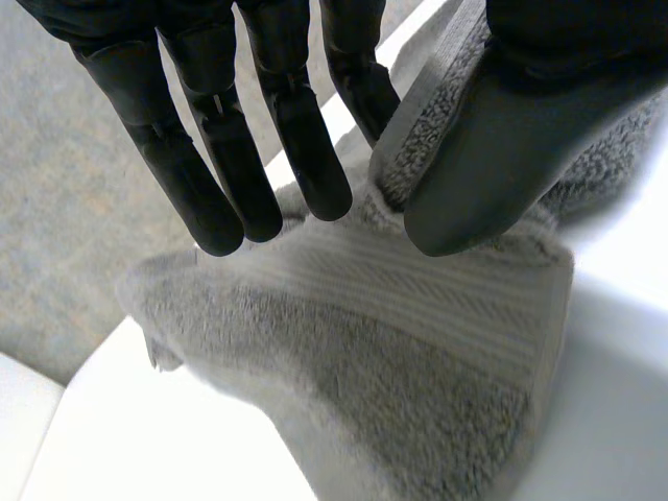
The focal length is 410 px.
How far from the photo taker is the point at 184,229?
0.685 m

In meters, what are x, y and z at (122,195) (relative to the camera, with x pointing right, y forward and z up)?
(-0.333, 0.639, 0.091)

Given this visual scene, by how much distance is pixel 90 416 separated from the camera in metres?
0.462

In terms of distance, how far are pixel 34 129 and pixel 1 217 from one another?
13.5 cm

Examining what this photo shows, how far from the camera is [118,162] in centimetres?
62.9

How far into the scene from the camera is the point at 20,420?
51.8 centimetres

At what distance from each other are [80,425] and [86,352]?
0.734ft

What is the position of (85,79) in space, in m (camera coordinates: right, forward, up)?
(-0.365, 0.592, 0.254)

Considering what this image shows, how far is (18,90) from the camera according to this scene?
56.5 centimetres

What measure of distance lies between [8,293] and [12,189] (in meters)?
0.154

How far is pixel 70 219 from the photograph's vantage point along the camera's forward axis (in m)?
0.616

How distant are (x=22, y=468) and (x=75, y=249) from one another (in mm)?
303

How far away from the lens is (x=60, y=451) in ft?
1.470

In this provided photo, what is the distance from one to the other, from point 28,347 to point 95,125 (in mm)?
354

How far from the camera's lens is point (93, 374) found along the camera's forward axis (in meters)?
0.569

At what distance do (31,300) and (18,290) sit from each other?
0.022m

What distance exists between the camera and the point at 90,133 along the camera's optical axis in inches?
23.90

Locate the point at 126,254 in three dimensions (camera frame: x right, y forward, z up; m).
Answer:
(-0.335, 0.656, 0.000)
